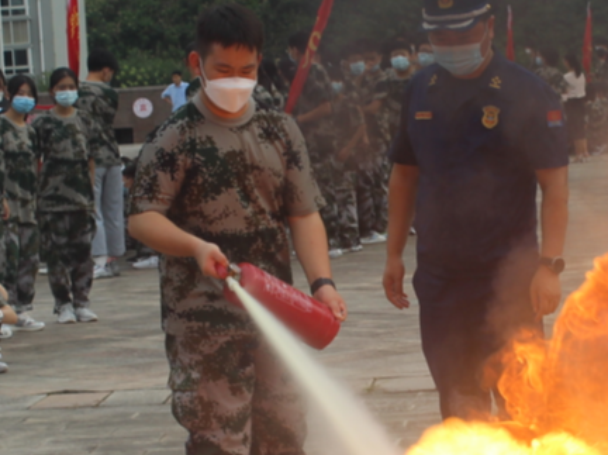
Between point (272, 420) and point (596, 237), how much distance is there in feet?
31.5

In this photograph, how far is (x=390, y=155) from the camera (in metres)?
5.82

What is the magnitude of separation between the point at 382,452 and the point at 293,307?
2.45 meters

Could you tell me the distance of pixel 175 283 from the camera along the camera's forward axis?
5.20 metres

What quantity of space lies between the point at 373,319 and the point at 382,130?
543cm

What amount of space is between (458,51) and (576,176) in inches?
713

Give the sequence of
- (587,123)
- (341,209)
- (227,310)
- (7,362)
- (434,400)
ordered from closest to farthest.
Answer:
(227,310) → (434,400) → (7,362) → (341,209) → (587,123)

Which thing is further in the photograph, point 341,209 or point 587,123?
point 587,123

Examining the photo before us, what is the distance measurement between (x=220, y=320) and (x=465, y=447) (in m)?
1.45

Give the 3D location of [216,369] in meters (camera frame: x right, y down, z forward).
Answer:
(-0.28, 0.46, 5.13)

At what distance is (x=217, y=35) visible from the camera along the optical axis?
202 inches

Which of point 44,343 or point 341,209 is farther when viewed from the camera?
point 341,209

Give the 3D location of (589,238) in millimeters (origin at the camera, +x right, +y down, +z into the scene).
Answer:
(2613, 100, 14419)

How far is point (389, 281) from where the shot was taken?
5717 millimetres

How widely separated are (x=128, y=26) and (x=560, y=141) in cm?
7056

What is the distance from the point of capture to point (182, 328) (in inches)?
204

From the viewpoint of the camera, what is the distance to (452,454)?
385cm

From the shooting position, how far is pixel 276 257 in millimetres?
5327

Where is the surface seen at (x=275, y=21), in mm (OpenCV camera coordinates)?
(-1257, -9105, 71199)

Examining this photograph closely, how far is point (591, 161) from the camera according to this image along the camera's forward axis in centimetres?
2617

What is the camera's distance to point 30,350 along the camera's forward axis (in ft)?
36.7

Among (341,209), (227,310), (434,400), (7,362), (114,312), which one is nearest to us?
(227,310)
